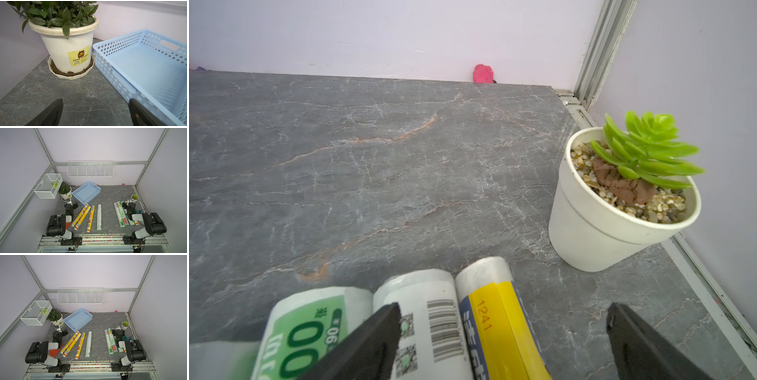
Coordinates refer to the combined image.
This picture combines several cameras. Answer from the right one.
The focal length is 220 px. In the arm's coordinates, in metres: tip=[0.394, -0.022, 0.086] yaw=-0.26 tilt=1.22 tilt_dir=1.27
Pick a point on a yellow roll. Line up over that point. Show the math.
Yellow roll: pixel (503, 329)
Where the gripper would land: (495, 340)
Gap right in the image ≈ 0.004 m
Gap up in the image ≈ 0.005 m
Image right, in the arm's axes = (cos(yaw), sin(yaw)) = (cos(-0.26), sin(-0.26)) = (0.966, -0.257)
Image up, in the arm's axes = (-sin(yaw), cos(yaw)) = (0.257, 0.966)
Move = gap right × image right + gap up × image up = 0.004 × (0.966, -0.257) + 0.005 × (0.257, 0.966) = (0.005, 0.004) m
Target = tip + move = (0.394, -0.022) + (0.005, 0.004) = (0.399, -0.018) m
Length of the move = √(0.005² + 0.004²) = 0.006 m
Lined up before moving (within 0.02 m)? 0.006 < 0.02, so yes
